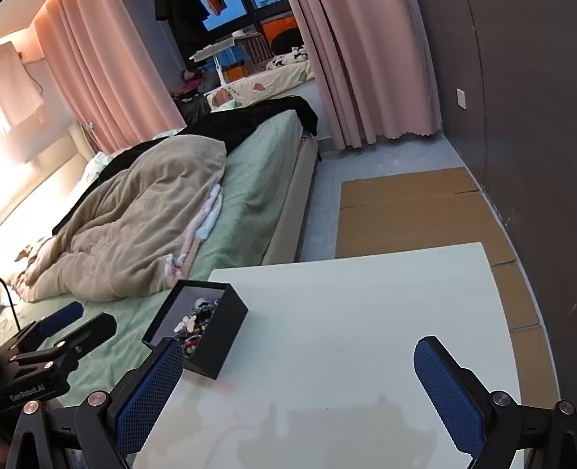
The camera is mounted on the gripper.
- As seen in the photo, which lies farther from the camera: the jewelry at (x=197, y=322) or point (x=249, y=62)?
= point (x=249, y=62)
- How far off is point (x=299, y=432) from whoever took this picture? I need it in centimetres. Number only.
= 22.5
- farther from camera: point (x=389, y=153) or point (x=453, y=222)?
= point (x=389, y=153)
- Quick one: depth of point (x=398, y=266)? I need it in centimetres. Number only.
= 34.7
- Estimate the camera's range to point (x=320, y=463). I need it in centimetres. Number only.
= 19.3
- Point (x=329, y=88) is how far from the camera? I need it in centimetres. Number only.
= 141.7
